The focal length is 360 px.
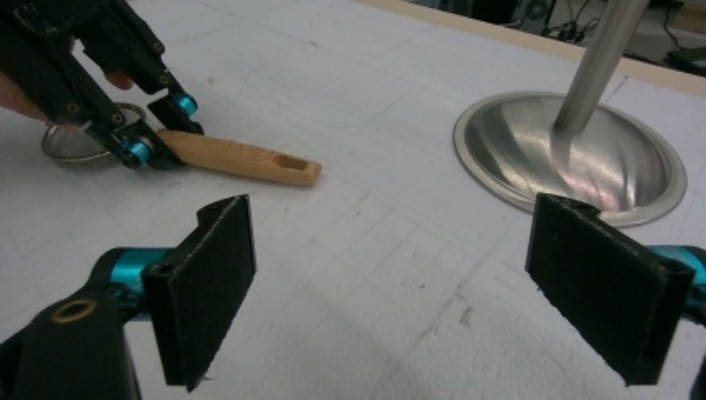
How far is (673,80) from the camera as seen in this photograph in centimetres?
31.8

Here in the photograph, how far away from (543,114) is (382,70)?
0.147 meters

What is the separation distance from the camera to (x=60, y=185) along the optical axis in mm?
243

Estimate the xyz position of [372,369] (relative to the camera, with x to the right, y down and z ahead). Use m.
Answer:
(0.008, 0.073, 0.155)

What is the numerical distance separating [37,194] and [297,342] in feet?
0.689

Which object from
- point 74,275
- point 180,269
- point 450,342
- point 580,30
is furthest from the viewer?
point 580,30

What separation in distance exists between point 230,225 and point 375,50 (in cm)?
33.3

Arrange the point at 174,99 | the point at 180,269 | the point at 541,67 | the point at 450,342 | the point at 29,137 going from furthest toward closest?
1. the point at 541,67
2. the point at 29,137
3. the point at 174,99
4. the point at 450,342
5. the point at 180,269

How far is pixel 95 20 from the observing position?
0.213m

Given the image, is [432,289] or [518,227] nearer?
[432,289]

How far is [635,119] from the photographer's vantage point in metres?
0.262

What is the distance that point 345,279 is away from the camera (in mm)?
186

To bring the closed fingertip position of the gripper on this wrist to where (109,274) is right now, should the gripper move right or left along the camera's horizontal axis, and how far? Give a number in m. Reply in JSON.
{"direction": "left", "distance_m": 0.056}

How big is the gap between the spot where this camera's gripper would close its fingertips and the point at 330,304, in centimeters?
8.1

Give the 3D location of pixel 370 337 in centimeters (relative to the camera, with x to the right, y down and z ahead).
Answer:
(0.8, 6.3, 16.4)

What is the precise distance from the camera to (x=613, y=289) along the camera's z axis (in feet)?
0.239

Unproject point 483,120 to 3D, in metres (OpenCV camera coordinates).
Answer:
(0.099, -0.059, 0.272)

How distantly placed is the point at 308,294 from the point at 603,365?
0.438 feet

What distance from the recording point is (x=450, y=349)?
0.159 metres

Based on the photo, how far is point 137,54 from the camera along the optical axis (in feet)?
0.761

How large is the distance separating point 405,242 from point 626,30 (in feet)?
0.534

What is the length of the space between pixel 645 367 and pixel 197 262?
0.288 ft

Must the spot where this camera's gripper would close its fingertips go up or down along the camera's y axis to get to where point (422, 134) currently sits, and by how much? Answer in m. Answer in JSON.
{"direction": "up", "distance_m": 0.055}

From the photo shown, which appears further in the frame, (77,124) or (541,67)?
(541,67)

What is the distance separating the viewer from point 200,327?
7.1 cm

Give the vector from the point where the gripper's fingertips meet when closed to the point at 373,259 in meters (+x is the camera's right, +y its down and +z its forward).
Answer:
(0.003, 0.025, 0.082)
